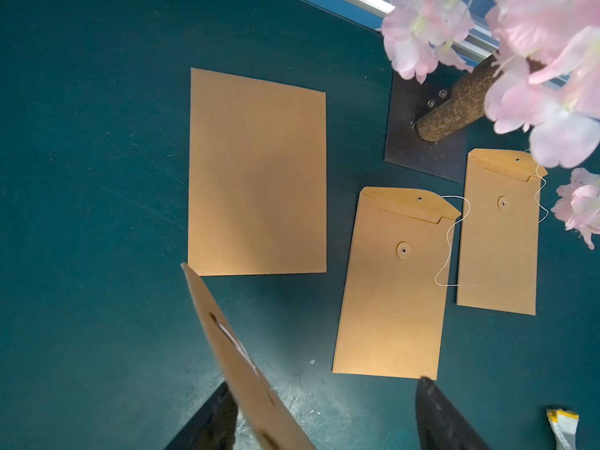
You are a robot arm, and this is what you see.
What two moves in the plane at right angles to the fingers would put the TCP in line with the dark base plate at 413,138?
To line the gripper up with the dark base plate at 413,138, it should move 133mm to the right and 23mm up.
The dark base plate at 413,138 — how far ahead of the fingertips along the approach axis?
The fingertips would draw level with the dark base plate at 413,138 after a forward move of 364mm.
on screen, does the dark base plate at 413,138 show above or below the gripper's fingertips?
The dark base plate at 413,138 appears above the gripper's fingertips in the camera image.
